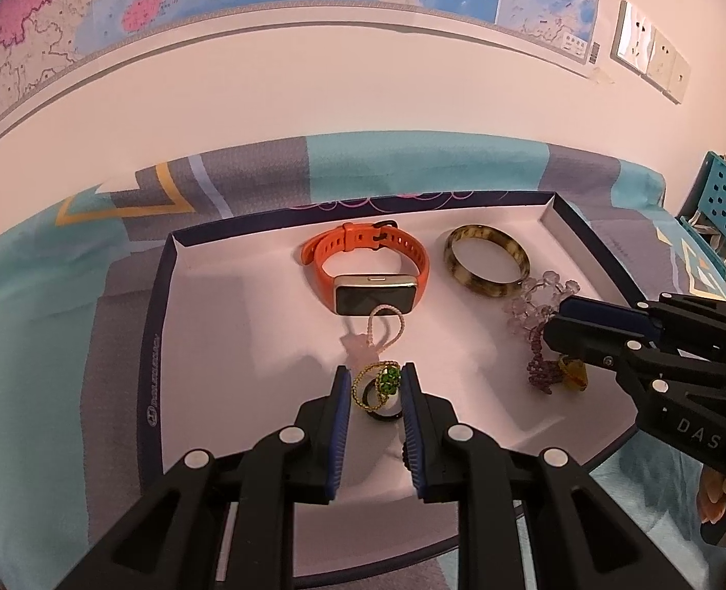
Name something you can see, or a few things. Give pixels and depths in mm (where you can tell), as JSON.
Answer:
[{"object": "green stone", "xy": [379, 381], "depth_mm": 130}, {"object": "white tray", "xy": [249, 291], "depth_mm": 175}, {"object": "orange watch", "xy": [367, 276]}, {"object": "black ring", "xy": [385, 407]}, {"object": "tortoiseshell bangle", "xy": [487, 261]}]

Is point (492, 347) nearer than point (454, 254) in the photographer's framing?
Yes

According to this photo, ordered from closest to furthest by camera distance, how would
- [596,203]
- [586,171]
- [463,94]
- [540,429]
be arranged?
[540,429] < [463,94] < [586,171] < [596,203]

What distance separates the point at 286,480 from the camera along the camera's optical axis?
6.6 centimetres

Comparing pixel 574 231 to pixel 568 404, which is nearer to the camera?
pixel 568 404

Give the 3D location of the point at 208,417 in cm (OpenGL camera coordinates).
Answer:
(-7.3, -5.7, -12.7)

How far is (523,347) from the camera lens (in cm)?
16.4

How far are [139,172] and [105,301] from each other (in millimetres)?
108

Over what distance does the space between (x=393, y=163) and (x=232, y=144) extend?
0.133 metres

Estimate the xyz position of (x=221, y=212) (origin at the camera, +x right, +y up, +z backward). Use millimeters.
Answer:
(-118, 68, -236)

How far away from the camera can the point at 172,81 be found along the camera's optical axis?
160mm

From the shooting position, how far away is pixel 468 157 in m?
0.259

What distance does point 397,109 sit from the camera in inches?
9.05

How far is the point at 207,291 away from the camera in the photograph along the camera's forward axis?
173mm

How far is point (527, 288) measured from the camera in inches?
6.88

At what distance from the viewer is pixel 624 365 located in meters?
0.094

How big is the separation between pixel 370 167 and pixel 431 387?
17.9 cm

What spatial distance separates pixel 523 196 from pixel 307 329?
0.633 feet
